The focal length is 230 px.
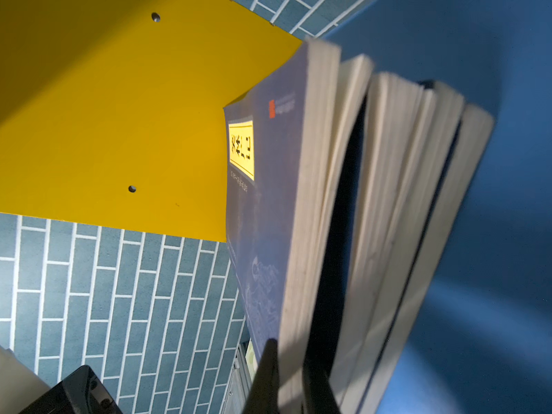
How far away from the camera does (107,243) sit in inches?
20.35

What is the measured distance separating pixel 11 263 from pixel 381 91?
0.686 m

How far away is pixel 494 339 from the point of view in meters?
0.066

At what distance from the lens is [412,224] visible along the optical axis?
7.7cm

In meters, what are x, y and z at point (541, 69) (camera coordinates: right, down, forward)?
(0.075, -0.037, 0.064)

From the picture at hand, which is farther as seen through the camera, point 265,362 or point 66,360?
point 66,360

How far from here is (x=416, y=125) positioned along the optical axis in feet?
0.221

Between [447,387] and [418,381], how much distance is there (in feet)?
0.036

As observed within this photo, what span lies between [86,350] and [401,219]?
0.745 metres

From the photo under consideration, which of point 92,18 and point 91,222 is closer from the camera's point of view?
point 92,18

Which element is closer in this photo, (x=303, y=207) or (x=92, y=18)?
(x=303, y=207)

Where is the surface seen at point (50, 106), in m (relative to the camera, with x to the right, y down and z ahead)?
(-0.165, -0.069, 0.183)

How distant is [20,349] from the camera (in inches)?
19.99

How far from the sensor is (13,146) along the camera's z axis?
182 mm

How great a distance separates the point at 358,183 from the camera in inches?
2.78

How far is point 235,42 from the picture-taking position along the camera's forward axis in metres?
0.211

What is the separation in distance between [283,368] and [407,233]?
0.059 meters

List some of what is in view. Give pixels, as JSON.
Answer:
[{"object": "top navy book", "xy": [265, 197]}]
